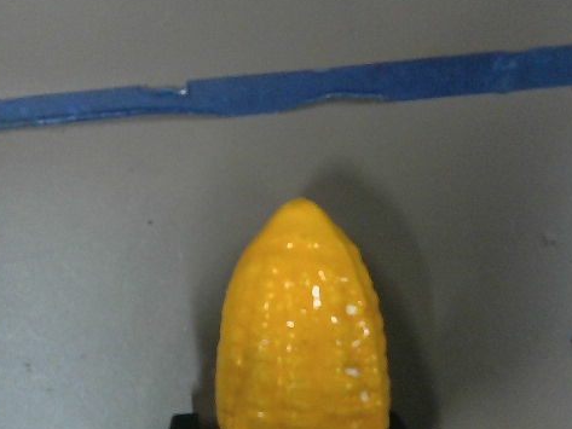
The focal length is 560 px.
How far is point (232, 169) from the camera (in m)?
0.144
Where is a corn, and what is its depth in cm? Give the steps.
Location: (301, 357)
Endpoints: (217, 366), (386, 366)
Size in pixels = 386 − 217 = 169 px
Actual size ≈ 3.6 cm
Distance = focal length × actual size / size in pixels = 560 × 3.6 / 169 = 11.9 cm
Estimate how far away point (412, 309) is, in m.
0.148
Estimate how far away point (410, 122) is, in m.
0.141
